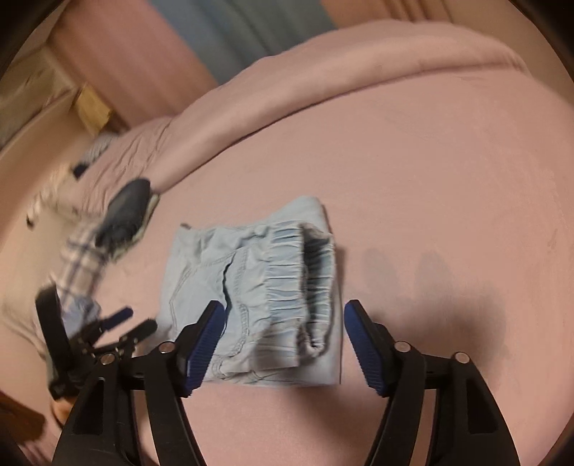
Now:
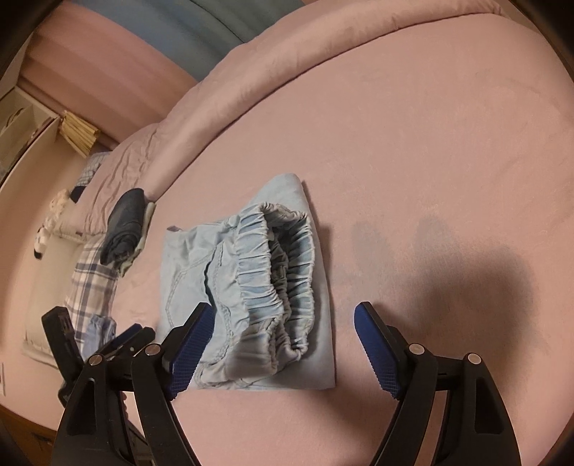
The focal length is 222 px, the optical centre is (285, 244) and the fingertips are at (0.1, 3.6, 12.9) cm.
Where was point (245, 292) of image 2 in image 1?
[272, 294]
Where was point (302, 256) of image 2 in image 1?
[323, 271]
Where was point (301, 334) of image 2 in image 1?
[318, 335]
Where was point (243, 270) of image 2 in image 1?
[273, 275]
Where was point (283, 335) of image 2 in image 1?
[304, 334]
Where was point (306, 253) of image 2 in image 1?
[326, 268]
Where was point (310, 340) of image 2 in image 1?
[326, 340]
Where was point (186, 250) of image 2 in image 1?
[200, 249]
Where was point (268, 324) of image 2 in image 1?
[294, 323]
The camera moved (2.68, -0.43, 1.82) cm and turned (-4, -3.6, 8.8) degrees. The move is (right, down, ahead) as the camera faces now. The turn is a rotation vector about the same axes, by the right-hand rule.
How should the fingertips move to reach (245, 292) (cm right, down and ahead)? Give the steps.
In image 1: (272, 294)
Lens distortion: small
Without the rotation = (272, 294) rotated by (4, 3.6, -8.8) degrees = (293, 278)
Disparity in x = 293 - 245 = 48 px
Pixels from centre = 293 - 285 = 8 px
Depth = (focal length * move right - pixels from centre * move ahead) / disparity = (222 * 2.68 - 8 * 1.82) / 48 = (594.96 - 14.56) / 48 = 580.4 / 48 = 12.1 cm
Right of the camera = (x - centre x) * depth / focal length = (245 - 285) * 12.1 / 222 = -2.2 cm
Down from the camera = (y - centre y) * depth / focal length = (292 - 244) * 12.1 / 222 = 2.6 cm
Offset = (right, down, depth) - fingertips = (-2.2, 2.6, 12.1) - (0.1, 3.6, 12.9) = (-2.3, -1.0, -0.8) cm
Would closing now pinch that exact spot? maybe
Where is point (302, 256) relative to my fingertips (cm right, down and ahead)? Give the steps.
In image 1: (323, 271)
Lens distortion: small
Without the rotation = (323, 271) rotated by (4, 3.6, -8.8) degrees = (340, 248)
Disparity in x = 340 - 302 = 38 px
Pixels from centre = 340 - 285 = 55 px
Depth = (focal length * move right - pixels from centre * move ahead) / disparity = (222 * 2.68 - 55 * 1.82) / 38 = (594.96 - 100.1) / 38 = 494.86 / 38 = 13.0 cm
Right of the camera = (x - centre x) * depth / focal length = (302 - 285) * 13.0 / 222 = 1.0 cm
Down from the camera = (y - centre y) * depth / focal length = (256 - 244) * 13.0 / 222 = 0.7 cm
Offset = (right, down, depth) - fingertips = (1.0, 0.7, 13.0) - (0.1, 3.6, 12.9) = (0.9, -2.9, 0.1) cm
Would closing now pinch that exact spot? no
